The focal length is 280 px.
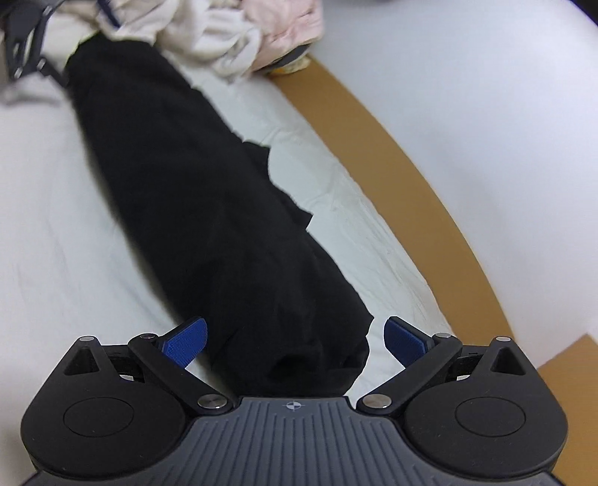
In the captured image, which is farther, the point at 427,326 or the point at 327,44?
the point at 327,44

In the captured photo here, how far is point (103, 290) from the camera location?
0.500ft

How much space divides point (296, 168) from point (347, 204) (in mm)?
194

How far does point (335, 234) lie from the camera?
22.07 inches

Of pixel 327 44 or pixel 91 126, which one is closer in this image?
pixel 91 126

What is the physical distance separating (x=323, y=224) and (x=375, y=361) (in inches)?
10.81

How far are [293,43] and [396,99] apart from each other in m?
0.43

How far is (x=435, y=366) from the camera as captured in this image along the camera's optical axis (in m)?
0.07

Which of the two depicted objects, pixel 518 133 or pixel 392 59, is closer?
pixel 518 133

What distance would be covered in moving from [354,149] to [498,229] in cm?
59.8

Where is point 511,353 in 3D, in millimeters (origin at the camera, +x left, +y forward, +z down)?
(-69, 68, 33)

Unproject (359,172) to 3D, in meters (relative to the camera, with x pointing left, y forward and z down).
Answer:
(-0.222, 0.985, -0.296)

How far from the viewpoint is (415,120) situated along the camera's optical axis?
87.2 cm

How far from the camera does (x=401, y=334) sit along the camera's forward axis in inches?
4.38

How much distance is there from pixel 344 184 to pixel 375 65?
21.88 inches

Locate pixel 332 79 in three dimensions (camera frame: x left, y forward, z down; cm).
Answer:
(-13.6, 96.8, -69.6)

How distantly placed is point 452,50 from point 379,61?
30.6cm

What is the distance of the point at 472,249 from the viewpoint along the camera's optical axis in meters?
0.85

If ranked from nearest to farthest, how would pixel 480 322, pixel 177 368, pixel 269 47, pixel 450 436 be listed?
1. pixel 450 436
2. pixel 177 368
3. pixel 269 47
4. pixel 480 322

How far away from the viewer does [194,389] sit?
0.06 metres

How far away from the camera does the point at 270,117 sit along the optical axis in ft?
2.30

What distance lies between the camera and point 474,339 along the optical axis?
0.85 m

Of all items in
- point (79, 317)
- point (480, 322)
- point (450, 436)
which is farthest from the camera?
point (480, 322)
